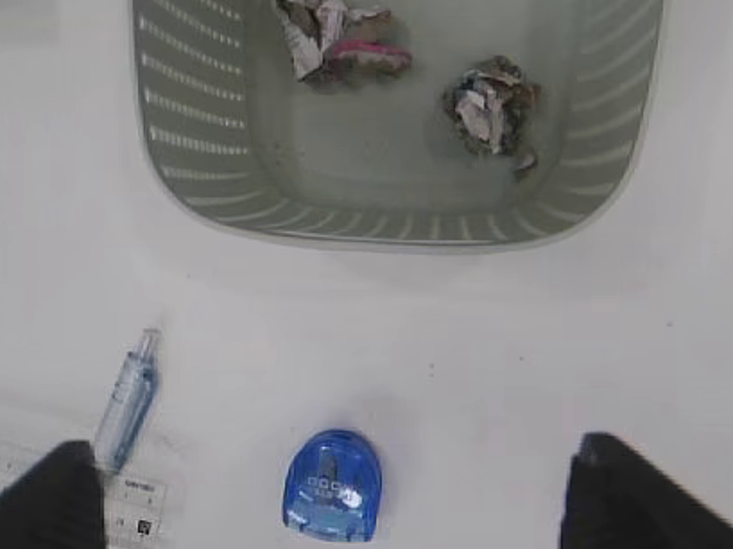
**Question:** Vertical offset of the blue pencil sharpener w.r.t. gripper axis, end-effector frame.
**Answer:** Down: 14.1 cm

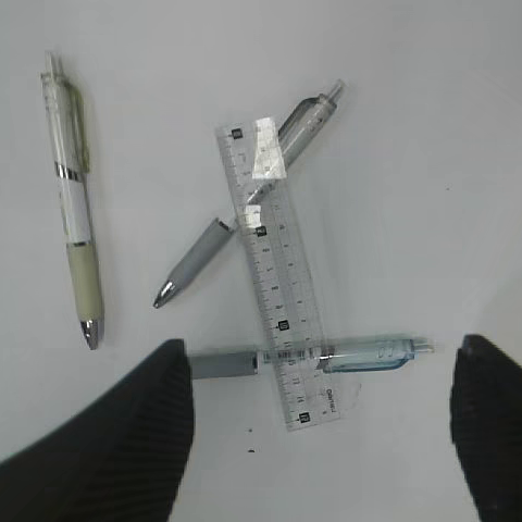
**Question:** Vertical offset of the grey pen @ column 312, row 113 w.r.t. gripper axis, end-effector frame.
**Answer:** Up: 2.0 cm

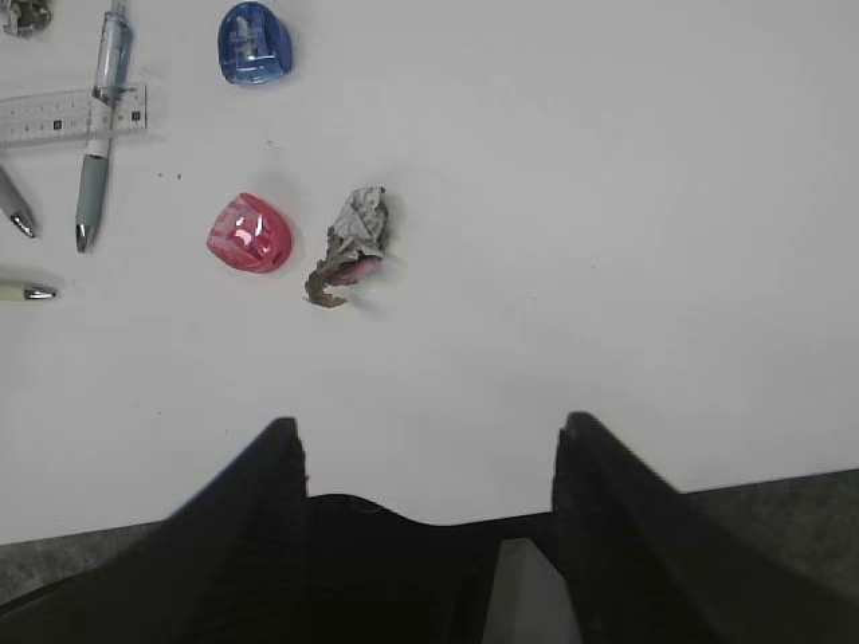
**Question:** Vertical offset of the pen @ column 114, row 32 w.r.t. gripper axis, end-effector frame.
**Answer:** Up: 5.3 cm

